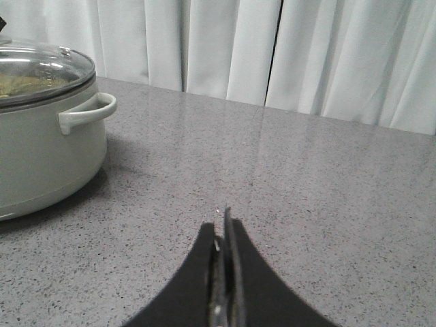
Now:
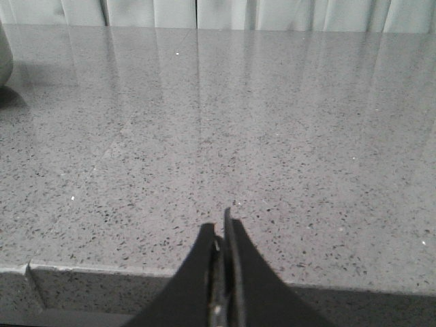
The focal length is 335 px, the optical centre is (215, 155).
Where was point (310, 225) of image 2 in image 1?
out of view
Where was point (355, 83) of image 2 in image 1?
[415, 216]
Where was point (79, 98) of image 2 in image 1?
[155, 193]
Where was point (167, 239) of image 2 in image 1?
out of view
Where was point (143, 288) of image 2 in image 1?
out of view
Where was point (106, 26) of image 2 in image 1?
[183, 92]
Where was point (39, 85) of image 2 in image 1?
[123, 169]
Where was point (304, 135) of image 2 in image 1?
[356, 286]
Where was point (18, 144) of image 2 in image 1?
[104, 249]
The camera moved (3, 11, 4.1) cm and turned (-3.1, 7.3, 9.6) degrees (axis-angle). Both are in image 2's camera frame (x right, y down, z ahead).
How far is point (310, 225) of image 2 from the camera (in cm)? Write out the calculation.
In image 1: out of view, so can't triangulate
Depth by eye ≈ 21.5 cm
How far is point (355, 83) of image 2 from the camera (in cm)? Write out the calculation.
In image 1: (415, 216)
Lens distortion: small
Without the rotation = (415, 216) rotated by (3.1, -7.3, -9.6) degrees = (365, 166)
Shift in y = 166 − 83 = 83 px
Pixels from centre = 166 − 155 = 11 px
Depth = (focal length × move down − pixels from centre × move ahead) / shift = (335 × 11 − 11 × 4.1) / 83 = (3685 − 45.1) / 83 = 3639.9 / 83 = 43.9 cm
